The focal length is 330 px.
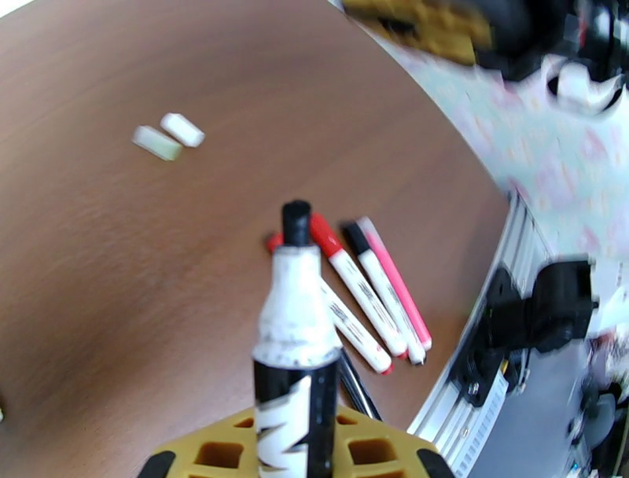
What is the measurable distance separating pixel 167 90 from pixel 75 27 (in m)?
0.178

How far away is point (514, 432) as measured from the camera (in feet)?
1.024

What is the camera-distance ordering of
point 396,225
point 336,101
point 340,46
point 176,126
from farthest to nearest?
point 340,46, point 336,101, point 396,225, point 176,126

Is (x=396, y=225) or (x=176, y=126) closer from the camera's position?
(x=176, y=126)

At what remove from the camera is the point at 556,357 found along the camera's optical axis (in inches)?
16.10

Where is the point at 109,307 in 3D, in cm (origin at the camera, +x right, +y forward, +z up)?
(-12.6, 19.2, -3.9)

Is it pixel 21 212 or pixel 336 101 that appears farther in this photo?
pixel 336 101

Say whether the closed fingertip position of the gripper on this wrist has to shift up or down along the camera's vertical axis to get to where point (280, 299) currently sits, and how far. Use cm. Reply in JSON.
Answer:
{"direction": "up", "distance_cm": 4.0}

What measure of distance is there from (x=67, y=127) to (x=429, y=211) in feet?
1.245

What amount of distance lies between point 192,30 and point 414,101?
32.6 cm

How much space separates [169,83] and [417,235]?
293mm

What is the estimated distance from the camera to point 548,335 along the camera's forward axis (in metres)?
0.232

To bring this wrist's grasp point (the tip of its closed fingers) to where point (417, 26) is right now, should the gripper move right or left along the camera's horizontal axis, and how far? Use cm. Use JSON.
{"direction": "right", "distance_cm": 4.4}

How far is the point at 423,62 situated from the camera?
0.495 meters

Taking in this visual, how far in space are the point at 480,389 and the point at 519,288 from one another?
7.36 inches

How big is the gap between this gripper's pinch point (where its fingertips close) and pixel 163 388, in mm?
141

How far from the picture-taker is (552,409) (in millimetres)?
369

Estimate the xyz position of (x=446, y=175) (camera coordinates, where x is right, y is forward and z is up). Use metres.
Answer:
(0.194, 0.399, 0.097)

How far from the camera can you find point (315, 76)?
0.355 metres

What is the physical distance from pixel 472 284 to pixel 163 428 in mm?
351

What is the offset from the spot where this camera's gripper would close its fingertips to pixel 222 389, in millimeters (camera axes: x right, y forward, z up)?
(-54, 116, -46)

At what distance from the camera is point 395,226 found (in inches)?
12.72

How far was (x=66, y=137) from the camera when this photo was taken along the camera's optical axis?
0.686 ft

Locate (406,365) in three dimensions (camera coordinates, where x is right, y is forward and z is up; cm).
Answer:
(9.7, 27.5, -10.5)

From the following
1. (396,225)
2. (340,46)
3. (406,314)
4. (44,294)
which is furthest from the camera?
(340,46)

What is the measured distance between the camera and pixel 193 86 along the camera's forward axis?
0.277m

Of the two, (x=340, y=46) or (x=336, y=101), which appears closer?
(x=336, y=101)
